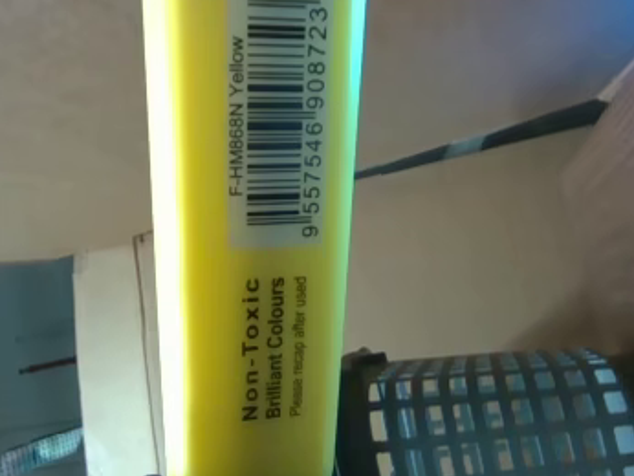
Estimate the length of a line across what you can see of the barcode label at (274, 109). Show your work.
Actual span ≈ 1.2 cm
Opposite edges: (228, 109), (325, 109)
Span in pixels = 325 - 228 = 97 px
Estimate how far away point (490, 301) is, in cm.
66.8
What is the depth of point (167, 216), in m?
0.074
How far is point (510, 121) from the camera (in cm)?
55.7
